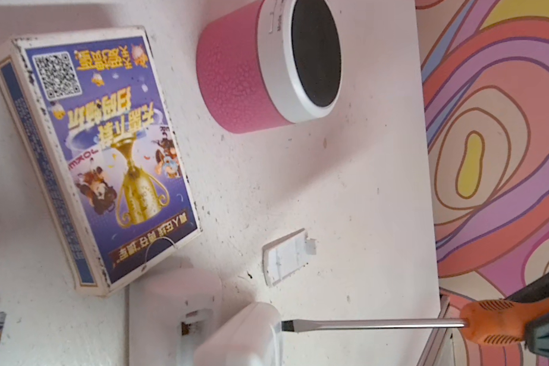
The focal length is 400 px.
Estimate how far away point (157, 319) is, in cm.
17.3
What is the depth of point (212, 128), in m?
0.23
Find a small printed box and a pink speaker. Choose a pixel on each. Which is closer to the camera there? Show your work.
Small printed box: at (81, 88), depth ≈ 14.5 cm
Pink speaker: at (267, 59), depth ≈ 18.9 cm
Compare the depths: 14.5 < 18.9
Closer: small printed box
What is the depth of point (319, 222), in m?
0.33
